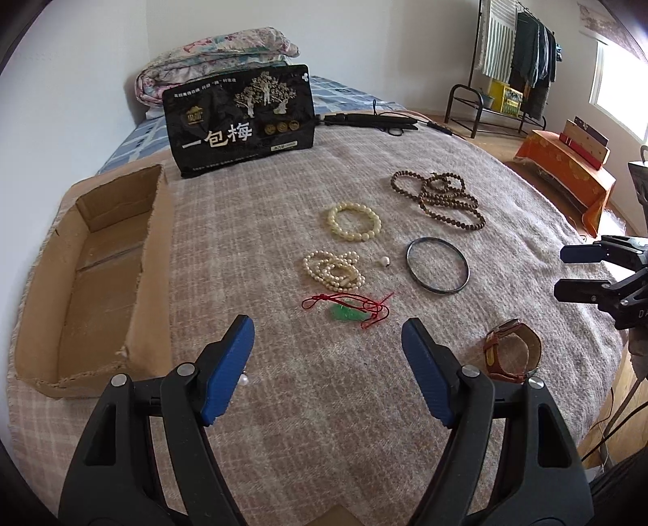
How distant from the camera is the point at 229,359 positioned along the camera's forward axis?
0.258 ft

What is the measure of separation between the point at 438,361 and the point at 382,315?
0.389 feet

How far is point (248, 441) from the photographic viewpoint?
4.90 inches

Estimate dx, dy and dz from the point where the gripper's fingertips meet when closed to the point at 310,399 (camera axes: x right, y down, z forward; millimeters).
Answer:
(-10, 62, 17)

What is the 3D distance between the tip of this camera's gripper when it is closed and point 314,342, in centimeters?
5.4

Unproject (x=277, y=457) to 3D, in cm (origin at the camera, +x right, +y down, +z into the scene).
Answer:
(-3.0, 12.9, 11.8)

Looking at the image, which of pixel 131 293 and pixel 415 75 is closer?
pixel 131 293

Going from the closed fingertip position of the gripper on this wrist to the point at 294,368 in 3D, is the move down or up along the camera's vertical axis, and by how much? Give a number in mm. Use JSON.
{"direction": "down", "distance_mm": 45}

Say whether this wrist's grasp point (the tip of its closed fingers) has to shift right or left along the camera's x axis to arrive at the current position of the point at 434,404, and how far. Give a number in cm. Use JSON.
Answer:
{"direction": "right", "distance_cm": 3.6}

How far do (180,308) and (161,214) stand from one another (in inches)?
3.85

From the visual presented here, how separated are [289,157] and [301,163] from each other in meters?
0.032

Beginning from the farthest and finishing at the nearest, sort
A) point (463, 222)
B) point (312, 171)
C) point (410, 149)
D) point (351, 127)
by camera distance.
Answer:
point (351, 127) > point (410, 149) > point (312, 171) > point (463, 222)

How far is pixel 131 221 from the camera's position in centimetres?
26.2

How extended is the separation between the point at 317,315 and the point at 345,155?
11.31 inches

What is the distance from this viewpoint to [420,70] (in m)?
1.512

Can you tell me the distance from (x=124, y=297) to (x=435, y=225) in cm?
34.1

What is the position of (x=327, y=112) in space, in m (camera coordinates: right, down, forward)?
(0.006, -0.372, 0.577)

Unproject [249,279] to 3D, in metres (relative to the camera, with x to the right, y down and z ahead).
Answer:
(-0.067, 0.021, 0.213)

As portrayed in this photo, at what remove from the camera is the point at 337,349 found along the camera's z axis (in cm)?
17.2

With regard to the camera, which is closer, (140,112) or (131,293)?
(131,293)

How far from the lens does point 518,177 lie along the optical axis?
377 mm

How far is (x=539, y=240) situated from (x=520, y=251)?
62 millimetres

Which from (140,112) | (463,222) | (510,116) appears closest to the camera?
(463,222)

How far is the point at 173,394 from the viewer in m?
0.056

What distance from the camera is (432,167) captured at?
0.367 meters

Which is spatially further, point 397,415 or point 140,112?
point 140,112

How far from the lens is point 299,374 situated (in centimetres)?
15.8
